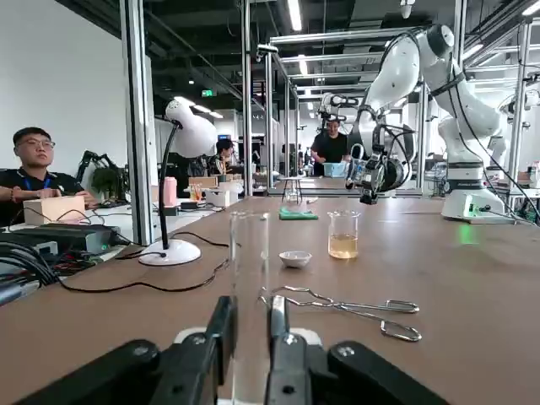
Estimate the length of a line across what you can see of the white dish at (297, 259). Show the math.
Real size: about 5.5 cm
Edges: (282, 259), (309, 259)
Size in the image = 309 - 282 = 27 px
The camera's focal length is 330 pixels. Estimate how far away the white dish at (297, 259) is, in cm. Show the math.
Depth = focal length * real size / size in the image = 330 * 5.5 / 27 = 67.2 cm
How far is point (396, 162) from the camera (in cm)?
86.0
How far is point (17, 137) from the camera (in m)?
1.840
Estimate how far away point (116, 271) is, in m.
0.668
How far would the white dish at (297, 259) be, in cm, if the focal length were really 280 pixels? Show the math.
Depth = focal length * real size / size in the image = 280 * 5.5 / 27 = 57.0 cm
